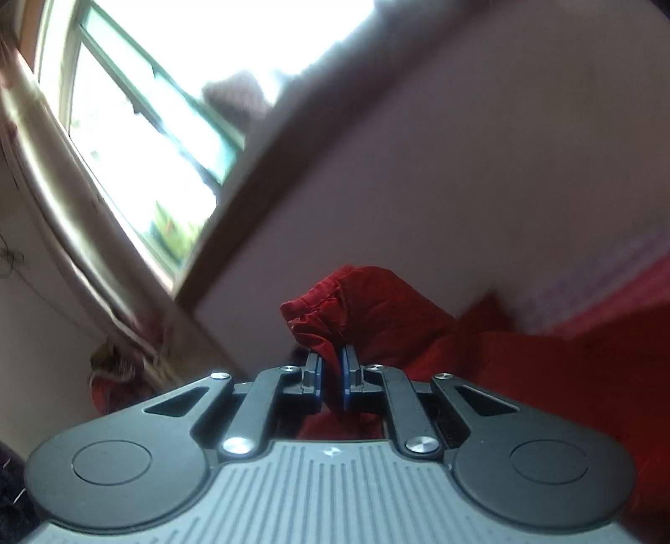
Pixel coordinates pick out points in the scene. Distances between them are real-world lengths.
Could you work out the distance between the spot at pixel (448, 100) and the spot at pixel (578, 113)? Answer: Approx. 14.4 cm
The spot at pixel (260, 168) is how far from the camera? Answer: Approx. 45.8 cm
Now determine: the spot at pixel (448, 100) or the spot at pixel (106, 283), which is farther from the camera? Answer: The spot at pixel (106, 283)
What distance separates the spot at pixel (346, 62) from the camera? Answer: Approx. 30.6 cm
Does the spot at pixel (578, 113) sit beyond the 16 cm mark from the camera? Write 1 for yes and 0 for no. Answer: 1
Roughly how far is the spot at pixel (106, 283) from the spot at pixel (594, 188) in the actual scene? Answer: Approx. 107.6 cm
